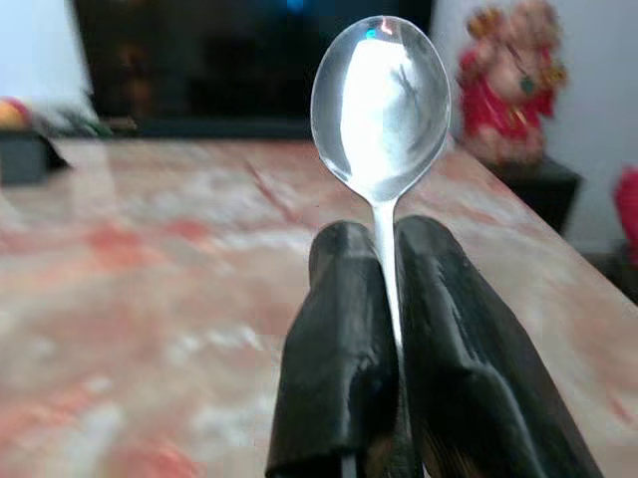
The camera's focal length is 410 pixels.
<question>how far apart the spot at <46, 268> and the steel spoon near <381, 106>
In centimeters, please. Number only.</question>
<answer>38.1</answer>
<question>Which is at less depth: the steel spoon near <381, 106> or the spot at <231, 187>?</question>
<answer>steel spoon near <381, 106></answer>
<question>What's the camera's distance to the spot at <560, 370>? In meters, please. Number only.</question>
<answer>0.266</answer>
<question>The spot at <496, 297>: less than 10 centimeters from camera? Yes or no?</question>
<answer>yes</answer>
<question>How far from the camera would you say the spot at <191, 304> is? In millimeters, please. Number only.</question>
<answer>327</answer>
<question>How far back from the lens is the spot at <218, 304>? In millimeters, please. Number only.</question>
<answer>327</answer>
